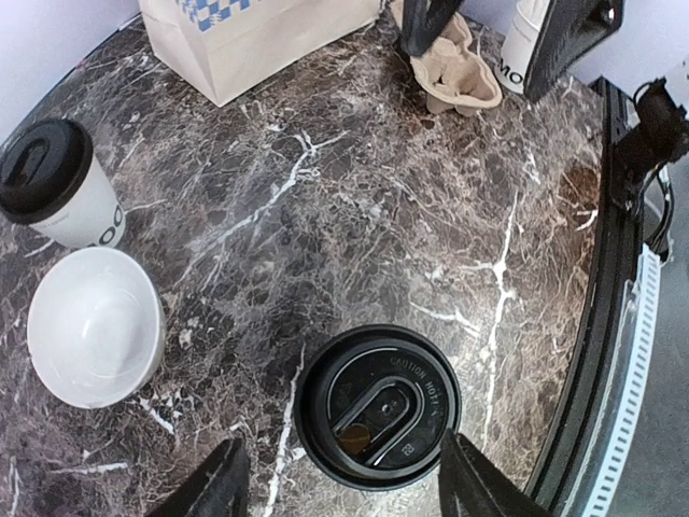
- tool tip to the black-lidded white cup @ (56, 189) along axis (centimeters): 13
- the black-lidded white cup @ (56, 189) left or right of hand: left
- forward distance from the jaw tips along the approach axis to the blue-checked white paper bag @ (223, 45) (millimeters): 295
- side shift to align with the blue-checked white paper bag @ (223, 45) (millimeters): left: 111
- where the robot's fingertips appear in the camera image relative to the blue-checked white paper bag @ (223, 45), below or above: below
